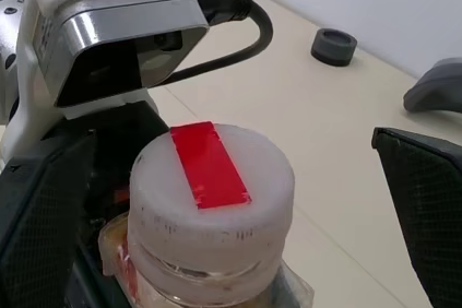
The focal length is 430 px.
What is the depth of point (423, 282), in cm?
8.4
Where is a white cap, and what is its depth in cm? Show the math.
Location: (258, 176)
Opposite edges: (130, 211), (291, 218)
Span in pixels = sqrt((291 - 130)^2 + (218 - 211)^2) = 161 px
Actual span: about 3.5 cm
Distance from the camera = focal length * actual span / span in pixels = 430 * 3.5 / 161 = 9.3 cm
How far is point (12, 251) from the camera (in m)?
0.061
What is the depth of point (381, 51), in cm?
69.8
